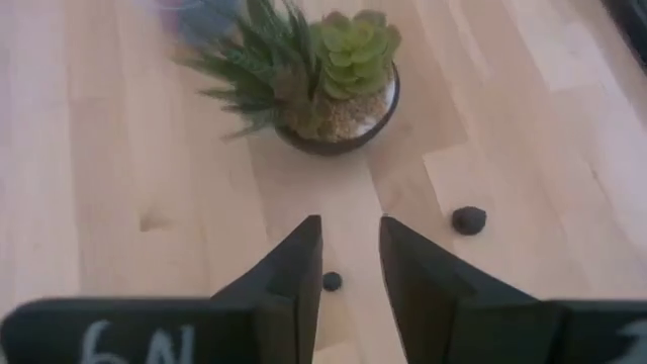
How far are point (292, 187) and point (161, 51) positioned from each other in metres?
0.18

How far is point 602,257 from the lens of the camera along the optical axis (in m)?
0.26

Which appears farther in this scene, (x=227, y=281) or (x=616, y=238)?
(x=616, y=238)

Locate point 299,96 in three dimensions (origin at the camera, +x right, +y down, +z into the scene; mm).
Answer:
(-13, -50, 192)

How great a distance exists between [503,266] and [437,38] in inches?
8.49

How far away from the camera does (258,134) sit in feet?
0.91

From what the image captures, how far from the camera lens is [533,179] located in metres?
0.28

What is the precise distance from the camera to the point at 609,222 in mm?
270

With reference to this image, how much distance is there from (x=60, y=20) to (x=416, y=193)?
0.36m

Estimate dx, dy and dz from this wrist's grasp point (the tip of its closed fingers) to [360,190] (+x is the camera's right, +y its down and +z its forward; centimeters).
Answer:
(2.0, -1.2, 15.8)

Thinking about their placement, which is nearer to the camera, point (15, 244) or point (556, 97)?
point (15, 244)

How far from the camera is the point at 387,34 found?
21.8cm

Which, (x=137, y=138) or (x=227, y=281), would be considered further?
(x=137, y=138)

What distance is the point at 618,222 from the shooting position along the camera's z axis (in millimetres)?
271

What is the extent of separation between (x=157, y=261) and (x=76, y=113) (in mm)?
148

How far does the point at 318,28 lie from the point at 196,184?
0.494 feet

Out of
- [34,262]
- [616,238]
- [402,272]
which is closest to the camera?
[402,272]

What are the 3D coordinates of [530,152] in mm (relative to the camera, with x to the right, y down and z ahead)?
(183, -27, 285)

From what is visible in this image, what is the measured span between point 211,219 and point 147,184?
6.1 centimetres

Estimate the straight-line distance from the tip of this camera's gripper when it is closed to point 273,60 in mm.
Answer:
118

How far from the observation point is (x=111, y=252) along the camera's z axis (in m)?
0.24

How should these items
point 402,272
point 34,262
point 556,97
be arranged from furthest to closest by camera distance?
point 556,97 → point 34,262 → point 402,272

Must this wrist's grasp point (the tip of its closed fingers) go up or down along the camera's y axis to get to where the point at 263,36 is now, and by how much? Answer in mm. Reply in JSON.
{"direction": "up", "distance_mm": 98}

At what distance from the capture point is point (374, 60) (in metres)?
0.21

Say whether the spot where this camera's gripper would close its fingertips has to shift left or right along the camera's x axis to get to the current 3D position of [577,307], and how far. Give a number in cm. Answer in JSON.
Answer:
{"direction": "right", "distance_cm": 1.7}

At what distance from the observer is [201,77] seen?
29.0 centimetres

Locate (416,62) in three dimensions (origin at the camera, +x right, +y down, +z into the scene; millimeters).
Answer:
(88, -113, 305)
